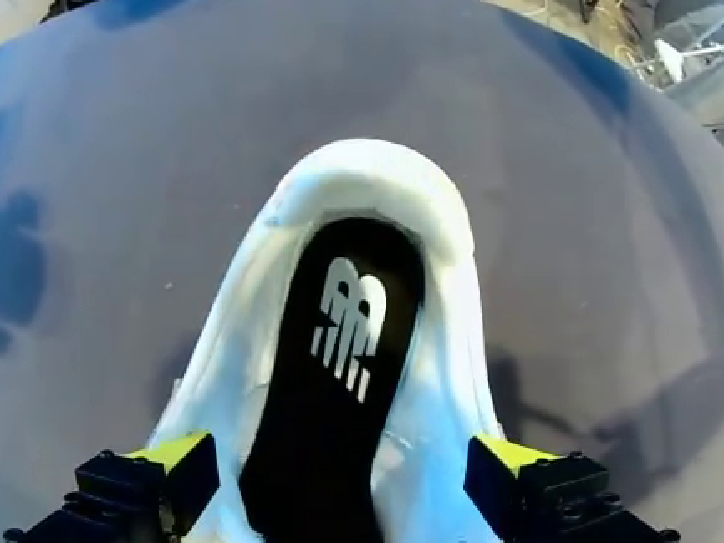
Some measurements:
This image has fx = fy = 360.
- Please report the distance between the lens and point (x=66, y=184).
- 191 mm.
- How far off is point (x=469, y=181) from whoever took this picture?
- 216 mm.
- How far from the camera would you say point (x=106, y=279) is?
- 185 mm.
- Next, the distance between point (x=469, y=181) and point (x=66, y=184).
- 290 mm.
- Which would the camera see as farther away: point (x=611, y=91) or point (x=44, y=288)?
- Point (x=611, y=91).
- Compute the depth difference, point (x=457, y=12) minus point (x=609, y=411).
- 42 mm.
- Can you measure point (x=106, y=279) to point (x=611, y=91)?
- 457 mm.
